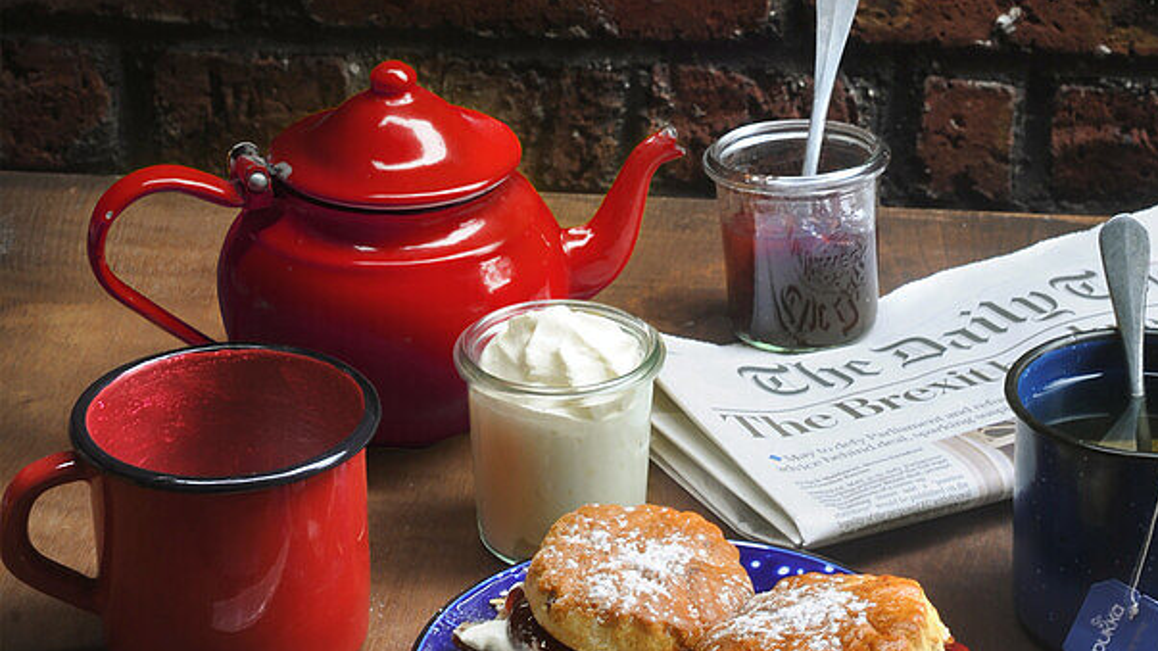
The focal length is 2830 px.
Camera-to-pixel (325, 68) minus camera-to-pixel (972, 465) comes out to 13.1 inches.
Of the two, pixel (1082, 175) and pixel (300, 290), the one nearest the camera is pixel (300, 290).
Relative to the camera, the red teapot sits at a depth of 39.7 inches.
